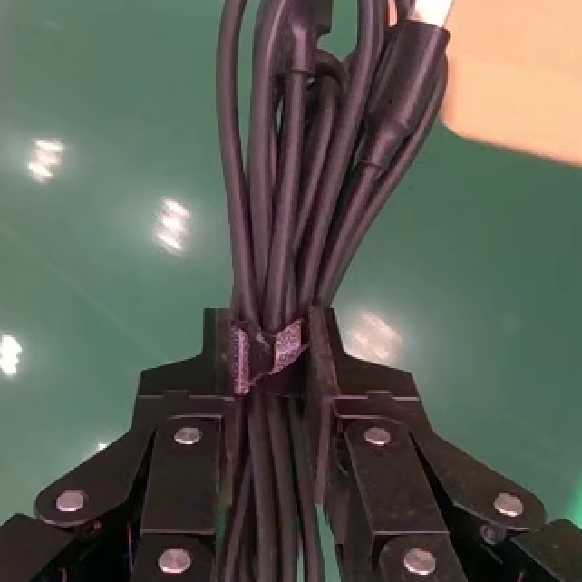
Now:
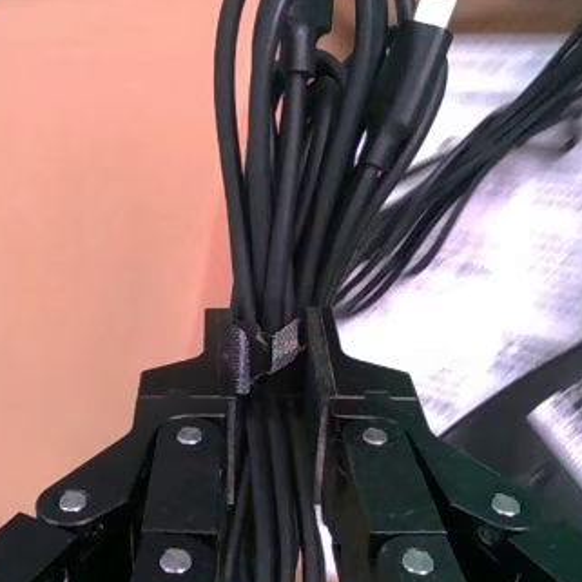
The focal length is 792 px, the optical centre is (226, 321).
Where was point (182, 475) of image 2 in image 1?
on the gripper
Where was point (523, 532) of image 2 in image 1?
on the gripper
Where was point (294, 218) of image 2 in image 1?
moved
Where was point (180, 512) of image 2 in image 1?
on the gripper
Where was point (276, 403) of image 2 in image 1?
moved
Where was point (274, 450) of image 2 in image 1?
moved
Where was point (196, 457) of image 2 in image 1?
on the gripper
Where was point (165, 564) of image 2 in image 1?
on the gripper
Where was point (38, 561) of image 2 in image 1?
on the gripper
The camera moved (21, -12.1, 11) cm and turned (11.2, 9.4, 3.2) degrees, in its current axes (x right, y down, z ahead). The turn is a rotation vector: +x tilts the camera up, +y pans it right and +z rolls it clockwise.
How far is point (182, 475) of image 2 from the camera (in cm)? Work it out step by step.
In image 1: it moves with the camera, so can't triangulate
Estimated depth: about 11.3 cm
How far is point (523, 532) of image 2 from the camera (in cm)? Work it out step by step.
In image 1: it moves with the camera, so can't triangulate
Estimated depth: about 10.3 cm
